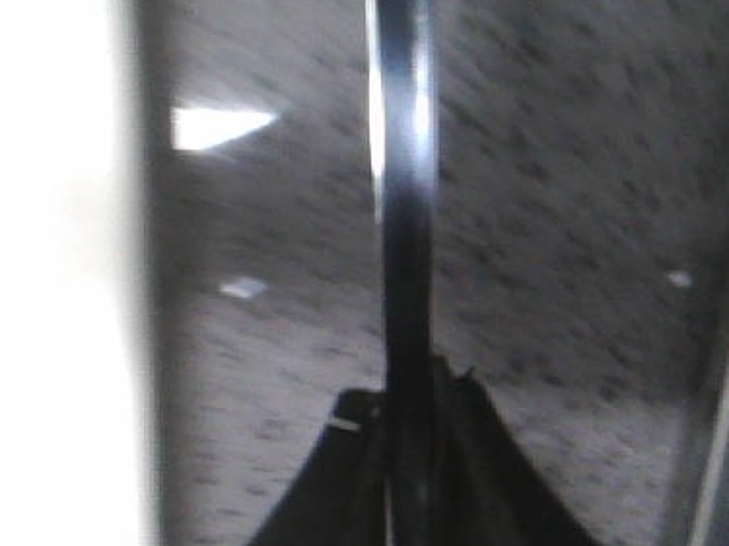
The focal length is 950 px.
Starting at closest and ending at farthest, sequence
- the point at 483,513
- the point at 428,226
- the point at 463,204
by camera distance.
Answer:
1. the point at 483,513
2. the point at 428,226
3. the point at 463,204

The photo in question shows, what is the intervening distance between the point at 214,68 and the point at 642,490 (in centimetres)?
10.0

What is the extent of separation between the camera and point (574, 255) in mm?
151

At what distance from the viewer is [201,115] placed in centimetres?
14.5

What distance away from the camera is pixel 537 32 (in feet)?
0.452

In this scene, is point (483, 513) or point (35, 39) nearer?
point (483, 513)

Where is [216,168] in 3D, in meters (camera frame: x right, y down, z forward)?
(-0.023, -0.016, 0.148)

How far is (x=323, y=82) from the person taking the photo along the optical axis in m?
0.142

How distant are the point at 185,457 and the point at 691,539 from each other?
88 mm

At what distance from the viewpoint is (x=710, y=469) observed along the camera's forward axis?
0.164 meters

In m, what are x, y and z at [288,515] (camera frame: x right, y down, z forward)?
(-0.007, 0.021, 0.086)

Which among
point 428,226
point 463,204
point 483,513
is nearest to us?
point 483,513

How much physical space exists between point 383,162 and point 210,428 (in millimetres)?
64

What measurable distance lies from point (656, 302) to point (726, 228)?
0.016m

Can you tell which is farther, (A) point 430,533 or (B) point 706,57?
(B) point 706,57

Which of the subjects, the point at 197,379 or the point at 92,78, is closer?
the point at 92,78

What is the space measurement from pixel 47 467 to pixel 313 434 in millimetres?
46

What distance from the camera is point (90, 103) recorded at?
0.143 metres

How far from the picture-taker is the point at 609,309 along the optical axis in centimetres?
15.4

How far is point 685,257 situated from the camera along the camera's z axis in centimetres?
15.0

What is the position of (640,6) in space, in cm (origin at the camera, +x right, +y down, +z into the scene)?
(4.0, -3.9, 13.6)

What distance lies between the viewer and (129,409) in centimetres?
16.2

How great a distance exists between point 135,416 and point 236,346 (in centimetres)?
2.0
